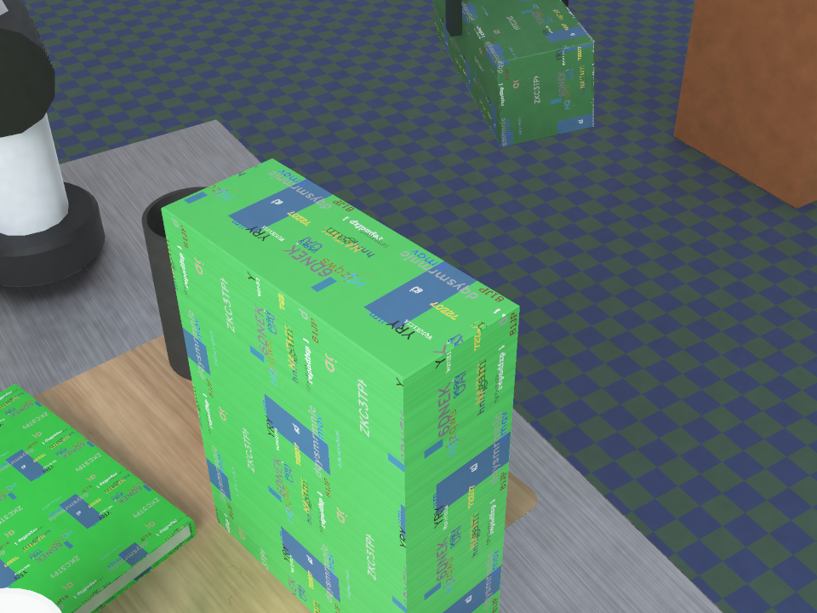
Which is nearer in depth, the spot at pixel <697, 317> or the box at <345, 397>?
The spot at pixel <697, 317> and the box at <345, 397> differ in depth, and the closer of them is the box at <345, 397>.
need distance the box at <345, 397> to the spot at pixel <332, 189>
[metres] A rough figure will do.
The segment joining the box at <345, 397> and the spot at pixel <332, 189> has a length of 2.2 meters.
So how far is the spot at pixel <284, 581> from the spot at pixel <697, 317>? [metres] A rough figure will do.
The spot at pixel <284, 581> and the spot at pixel <697, 317> are 1.7 meters apart.
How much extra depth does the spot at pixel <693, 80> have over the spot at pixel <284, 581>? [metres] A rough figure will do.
Compared with the spot at pixel <284, 581>, the spot at pixel <693, 80> is farther from the lens by 2.1 meters.
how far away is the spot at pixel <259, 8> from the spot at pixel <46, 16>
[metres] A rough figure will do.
The real-world distance between the spot at pixel <46, 16> and the spot at pixel <259, 8> is approximately 0.7 meters.
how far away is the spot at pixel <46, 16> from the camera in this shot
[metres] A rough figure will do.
Seen from the camera, the spot at pixel <46, 16> lies at a depth of 3.4 meters.
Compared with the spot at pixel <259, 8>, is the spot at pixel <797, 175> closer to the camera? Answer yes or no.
Yes.
